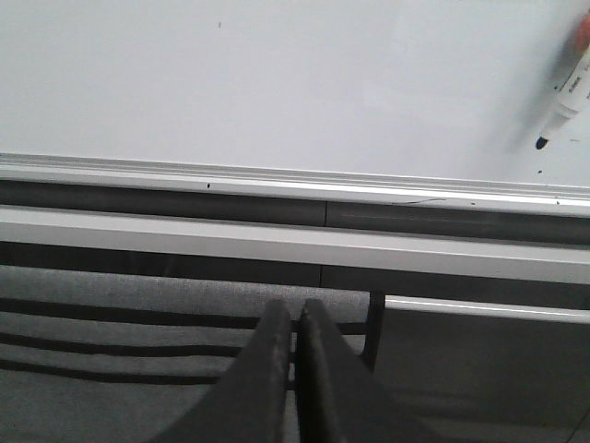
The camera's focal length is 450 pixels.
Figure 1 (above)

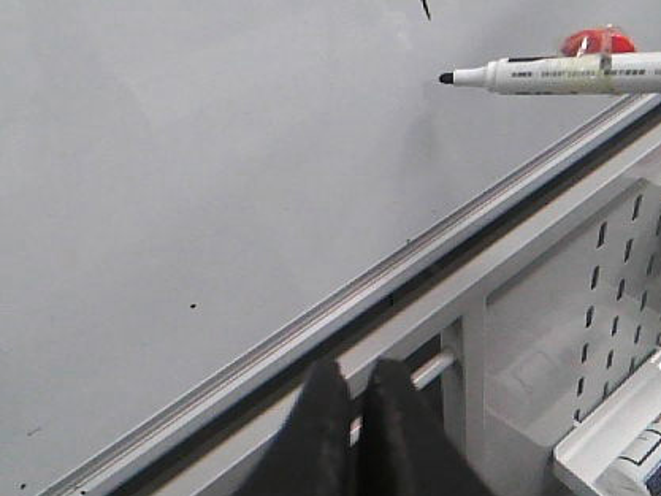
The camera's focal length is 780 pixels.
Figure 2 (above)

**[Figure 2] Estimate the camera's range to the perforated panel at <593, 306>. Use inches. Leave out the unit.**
23.0

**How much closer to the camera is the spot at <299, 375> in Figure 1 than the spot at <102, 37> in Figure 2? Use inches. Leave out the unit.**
4.8

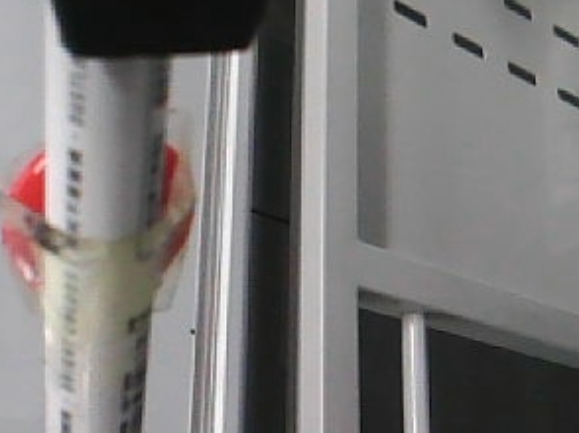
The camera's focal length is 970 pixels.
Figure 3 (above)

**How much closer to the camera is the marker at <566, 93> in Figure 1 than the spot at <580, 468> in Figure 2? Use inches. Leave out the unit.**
16.9

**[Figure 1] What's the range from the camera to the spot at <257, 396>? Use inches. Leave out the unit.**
2.8

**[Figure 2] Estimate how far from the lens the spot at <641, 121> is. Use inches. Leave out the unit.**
19.9

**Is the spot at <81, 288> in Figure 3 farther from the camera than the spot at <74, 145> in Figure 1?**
no

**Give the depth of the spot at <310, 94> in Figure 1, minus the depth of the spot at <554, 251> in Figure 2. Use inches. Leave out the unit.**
-9.4

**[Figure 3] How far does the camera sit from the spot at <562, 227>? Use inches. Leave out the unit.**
20.0

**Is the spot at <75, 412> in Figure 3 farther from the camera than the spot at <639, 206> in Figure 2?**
no

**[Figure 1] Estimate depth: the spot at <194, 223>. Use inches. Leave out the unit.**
12.6

